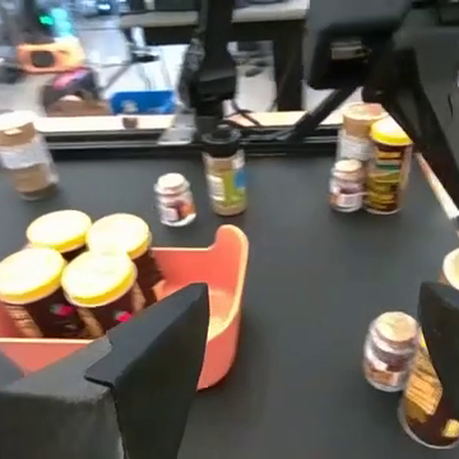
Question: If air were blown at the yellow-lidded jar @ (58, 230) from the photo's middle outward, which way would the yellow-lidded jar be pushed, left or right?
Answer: left

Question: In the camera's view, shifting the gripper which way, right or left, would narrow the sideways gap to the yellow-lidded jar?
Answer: left

